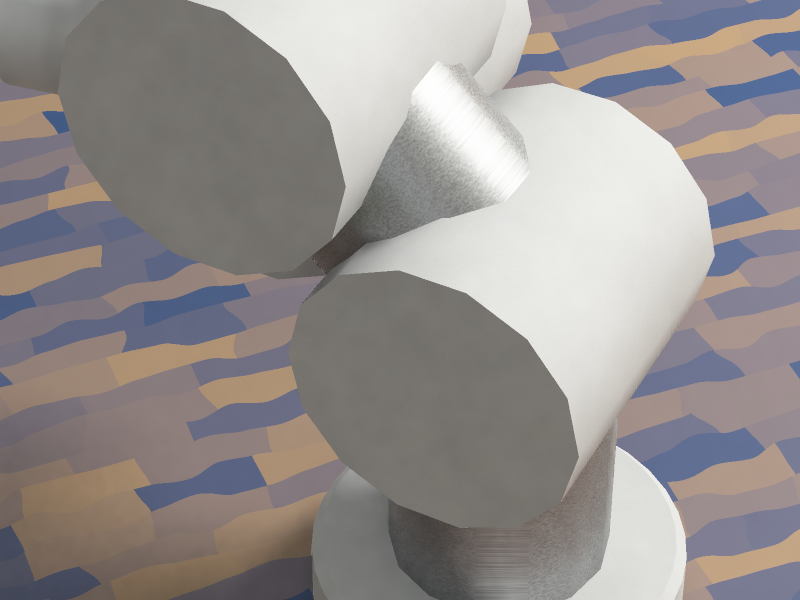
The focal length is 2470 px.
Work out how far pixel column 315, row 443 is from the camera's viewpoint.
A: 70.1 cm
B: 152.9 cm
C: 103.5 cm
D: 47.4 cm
C
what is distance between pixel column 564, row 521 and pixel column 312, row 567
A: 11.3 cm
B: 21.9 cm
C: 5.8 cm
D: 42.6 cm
A
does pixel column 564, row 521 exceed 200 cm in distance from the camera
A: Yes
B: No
B
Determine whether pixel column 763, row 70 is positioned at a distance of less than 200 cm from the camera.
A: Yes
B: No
A
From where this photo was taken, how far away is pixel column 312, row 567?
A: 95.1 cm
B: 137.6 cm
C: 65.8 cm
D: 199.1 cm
A
